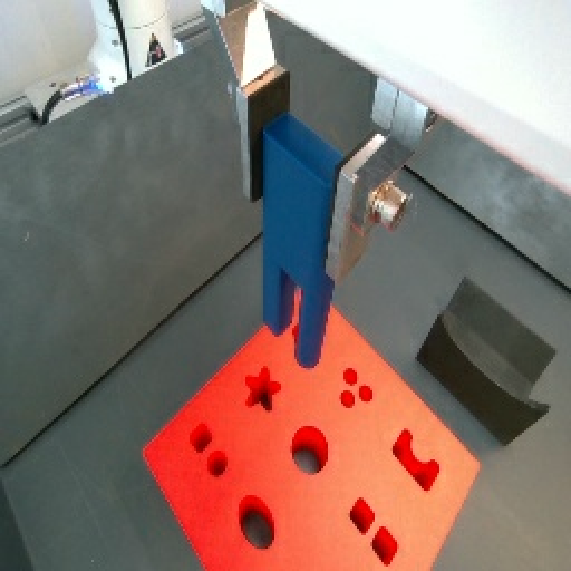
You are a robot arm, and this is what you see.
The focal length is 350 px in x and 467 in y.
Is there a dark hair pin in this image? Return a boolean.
false
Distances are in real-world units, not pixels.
What is the Euclidean distance between the point at (34,520) and the point at (460,404)? Tell me briefly.
~0.467 meters
Can you tell how far the peg is from the camera? Tell me briefly.
The depth is 0.153 meters.
Estimate how far from the lens the point at (199,509) is. Tell me briefly.
0.306 meters from the camera.
